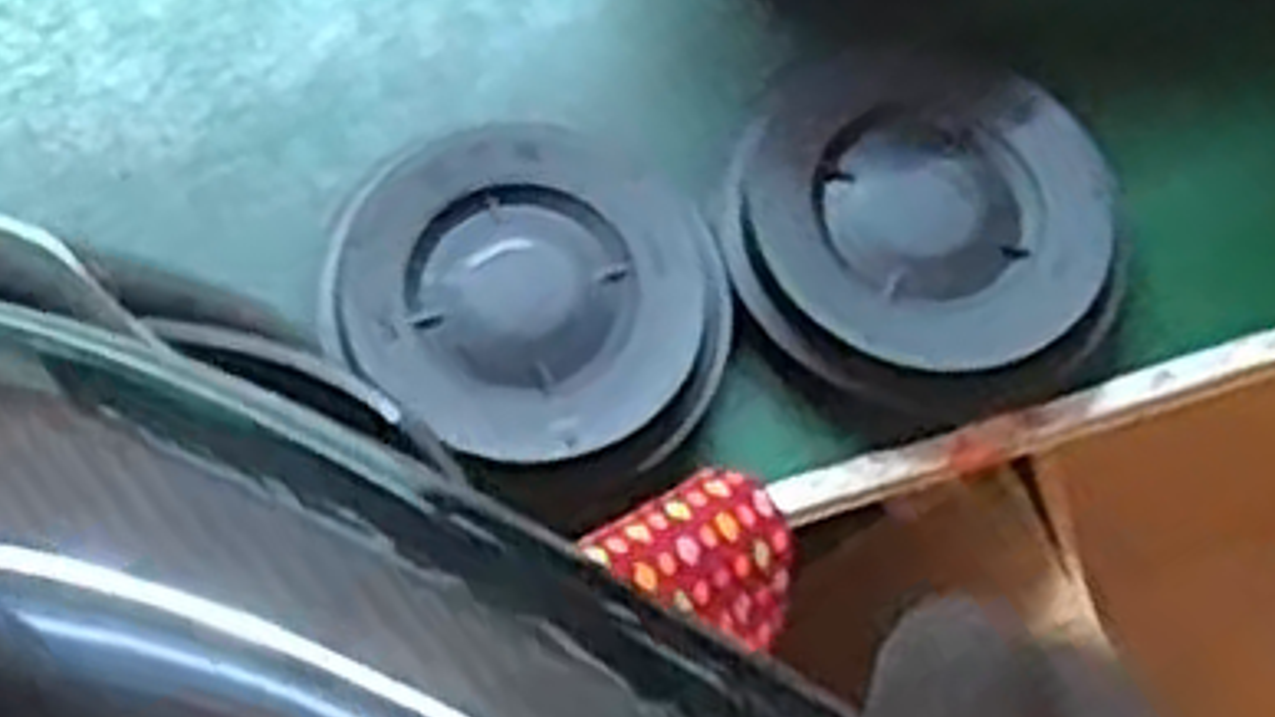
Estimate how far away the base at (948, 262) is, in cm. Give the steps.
Endpoints: (722, 239), (1124, 239)
Physical size ≈ 12.3 cm
Apparent size = 1124 − 722 = 402 px
Focal length ≈ 1950 px
Distance from the camera = focal length × physical size ÷ apparent size = 1950 × 12.3 ÷ 402 = 59.7 cm
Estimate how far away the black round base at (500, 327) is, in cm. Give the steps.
Endpoints: (366, 180), (695, 445)
Physical size ≈ 12.8 cm
Apparent size = √((695 − 366)² + (445 − 180)²) = 422 px
Distance from the camera = focal length × physical size ÷ apparent size = 1950 × 12.8 ÷ 422 = 59.1 cm
